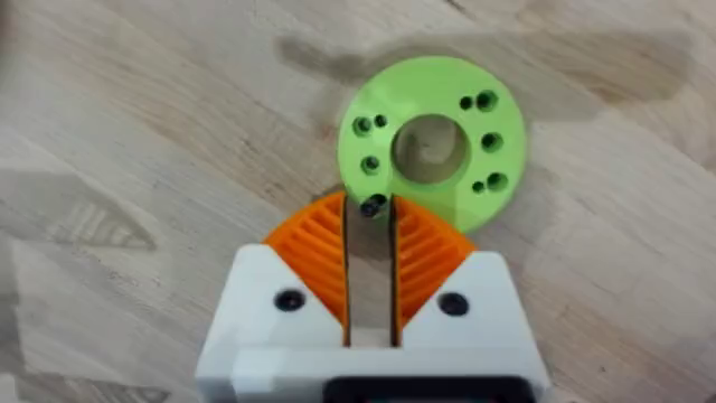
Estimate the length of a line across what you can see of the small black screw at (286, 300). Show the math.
Physical size ≈ 1.0 cm
Opposite edges: (274, 300), (304, 300)
Size in pixels = 304 − 274 = 30 px
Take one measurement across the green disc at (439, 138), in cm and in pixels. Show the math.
Physical size ≈ 8.7 cm
Opposite edges: (345, 112), (524, 163)
Size in pixels = √((524 − 345)² + (163 − 112)²) = 186 px
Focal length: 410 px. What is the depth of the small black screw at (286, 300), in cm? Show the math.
Depth = focal length × physical size ÷ size in pixels = 410 × 1.0 ÷ 30 = 13.7 cm
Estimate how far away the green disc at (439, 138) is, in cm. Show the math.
Depth = focal length × physical size ÷ size in pixels = 410 × 8.7 ÷ 186 = 19.2 cm
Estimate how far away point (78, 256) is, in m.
0.25
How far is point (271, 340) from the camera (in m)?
0.12
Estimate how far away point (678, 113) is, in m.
0.20
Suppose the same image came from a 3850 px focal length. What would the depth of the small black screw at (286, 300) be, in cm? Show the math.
Depth = focal length × physical size ÷ size in pixels = 3850 × 1.0 ÷ 30 = 128.3 cm
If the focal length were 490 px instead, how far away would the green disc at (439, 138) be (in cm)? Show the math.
Depth = focal length × physical size ÷ size in pixels = 490 × 8.7 ÷ 186 = 22.9 cm
